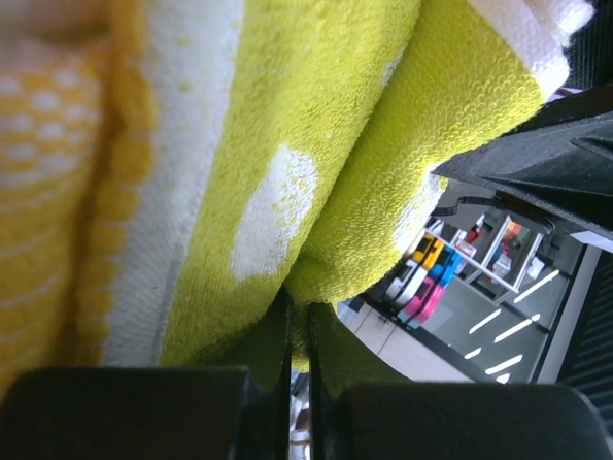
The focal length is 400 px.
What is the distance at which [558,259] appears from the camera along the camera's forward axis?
4118mm

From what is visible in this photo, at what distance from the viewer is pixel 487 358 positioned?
3818mm

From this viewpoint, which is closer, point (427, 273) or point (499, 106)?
point (499, 106)

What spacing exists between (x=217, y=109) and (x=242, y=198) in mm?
22

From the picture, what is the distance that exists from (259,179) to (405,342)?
390.6 cm

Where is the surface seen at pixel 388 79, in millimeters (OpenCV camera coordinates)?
(19, -35, 96)

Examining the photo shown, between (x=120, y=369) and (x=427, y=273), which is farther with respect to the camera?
(x=427, y=273)

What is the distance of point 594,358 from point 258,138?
13.544 ft

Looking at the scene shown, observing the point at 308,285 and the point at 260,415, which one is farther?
the point at 308,285

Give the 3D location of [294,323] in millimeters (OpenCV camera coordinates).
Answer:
(-3, 24, 103)

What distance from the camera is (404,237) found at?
0.11 metres

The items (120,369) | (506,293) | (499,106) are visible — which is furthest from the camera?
(506,293)

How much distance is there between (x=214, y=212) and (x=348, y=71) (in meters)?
0.04

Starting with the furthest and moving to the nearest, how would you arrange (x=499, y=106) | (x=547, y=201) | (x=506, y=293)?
(x=506, y=293) → (x=547, y=201) → (x=499, y=106)

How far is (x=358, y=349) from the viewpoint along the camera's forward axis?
0.284 feet

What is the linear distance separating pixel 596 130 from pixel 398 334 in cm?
389.4

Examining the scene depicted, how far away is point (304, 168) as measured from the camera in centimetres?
8.6

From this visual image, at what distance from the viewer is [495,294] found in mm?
3981

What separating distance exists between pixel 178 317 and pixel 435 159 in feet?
0.23

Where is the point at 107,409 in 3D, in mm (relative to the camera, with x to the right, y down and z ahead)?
(-16, 14, 31)

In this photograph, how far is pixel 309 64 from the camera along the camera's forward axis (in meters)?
0.06

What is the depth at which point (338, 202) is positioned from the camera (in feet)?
0.36

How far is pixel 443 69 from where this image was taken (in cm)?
8.8
